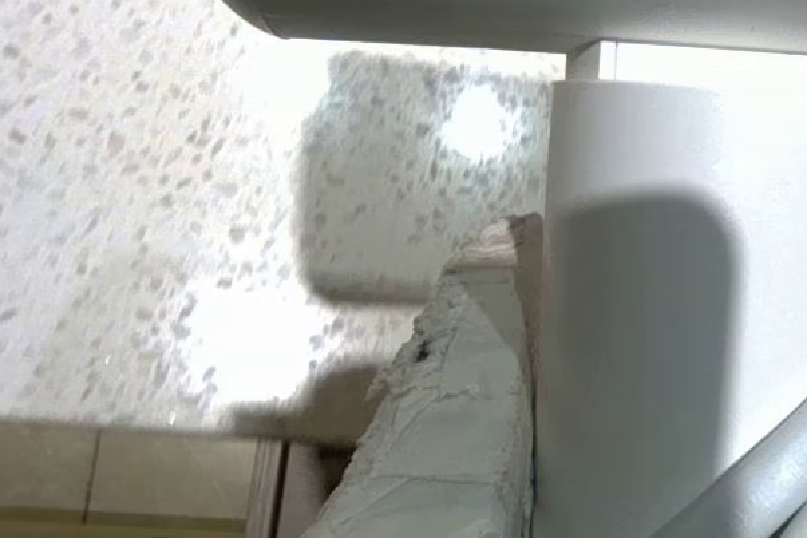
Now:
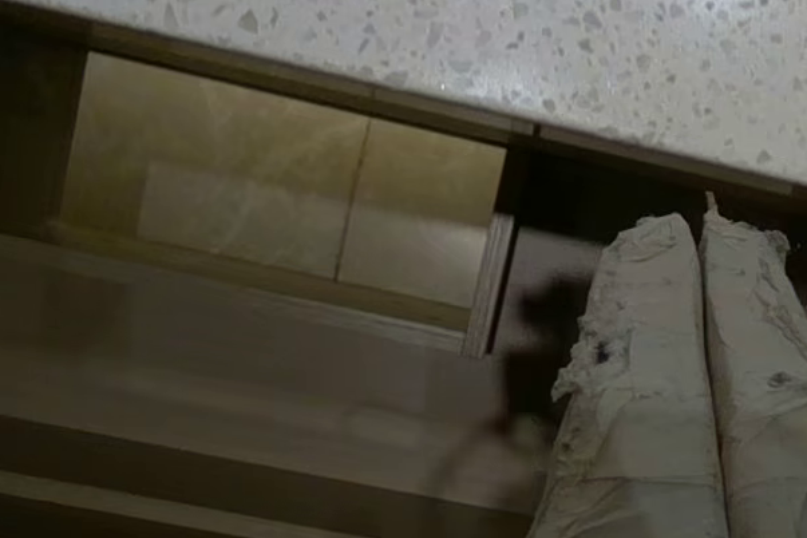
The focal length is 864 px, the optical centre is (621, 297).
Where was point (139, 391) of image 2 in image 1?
out of view
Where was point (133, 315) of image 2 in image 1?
out of view
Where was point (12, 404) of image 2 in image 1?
out of view
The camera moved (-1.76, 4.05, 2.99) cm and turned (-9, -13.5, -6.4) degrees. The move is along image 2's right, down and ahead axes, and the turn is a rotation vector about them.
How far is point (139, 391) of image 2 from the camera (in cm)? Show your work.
Match in image 1: out of view, so can't triangulate
Depth: about 77.5 cm
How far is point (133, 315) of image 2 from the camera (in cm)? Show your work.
Match in image 1: out of view, so can't triangulate
Depth: about 76.9 cm
